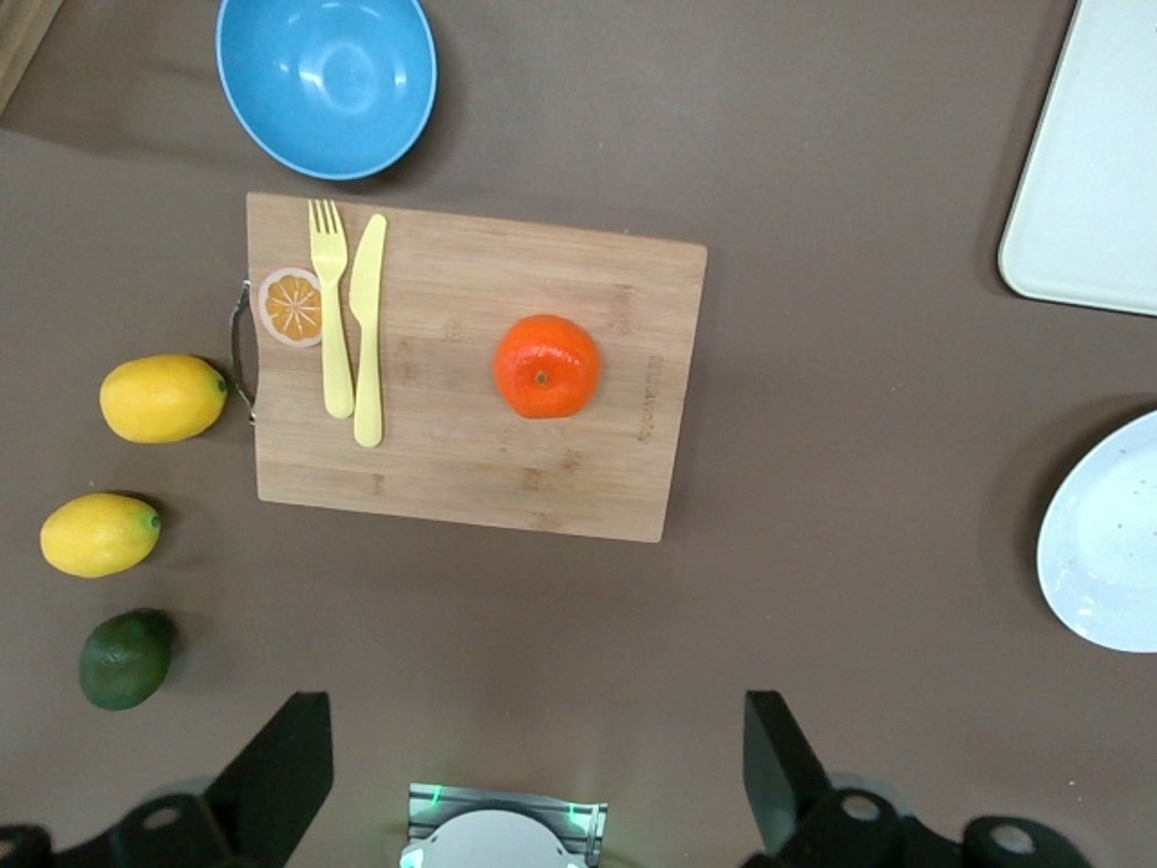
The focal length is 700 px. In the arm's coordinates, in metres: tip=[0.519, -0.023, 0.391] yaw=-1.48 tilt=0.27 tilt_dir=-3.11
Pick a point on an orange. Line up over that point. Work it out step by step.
Orange: pixel (548, 362)
Going straight down, the gripper lands at: (575, 362)
Gap right in the image ≈ -0.018 m
Gap up in the image ≈ 0.001 m
Image right, in the arm's axes = (cos(yaw), sin(yaw)) = (cos(-1.48), sin(-1.48)) = (0.091, -0.996)
Image up, in the arm's axes = (-sin(yaw), cos(yaw)) = (0.996, 0.091)
Move = gap right × image right + gap up × image up = -0.018 × (0.091, -0.996) + 0.001 × (0.996, 0.091) = (-0.001, 0.018) m
New position = tip + move = (0.519, -0.023) + (-0.001, 0.018) = (0.518, -0.005) m
Distance to move = √((-0.001)² + 0.018²) = 0.018 m
Lined up already (within 0.02 m)? 0.018 < 0.02, so yes
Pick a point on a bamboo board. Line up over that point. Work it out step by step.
Bamboo board: pixel (456, 460)
Going straight down, the gripper lands at: (575, 362)
Gap right in the image ≈ -0.099 m
Gap up in the image ≈ -0.091 m
Image right, in the arm's axes = (cos(yaw), sin(yaw)) = (cos(-1.48), sin(-1.48)) = (0.091, -0.996)
Image up, in the arm's axes = (-sin(yaw), cos(yaw)) = (0.996, 0.091)
Move = gap right × image right + gap up × image up = -0.099 × (0.091, -0.996) + (-0.091) × (0.996, 0.091) = (-0.100, 0.090) m
New position = tip + move = (0.519, -0.023) + (-0.100, 0.090) = (0.419, 0.067) m
Distance to move = √((-0.100)² + 0.090²) = 0.135 m
Lined up already (within 0.02 m)? 0.135 ≥ 0.02, so no
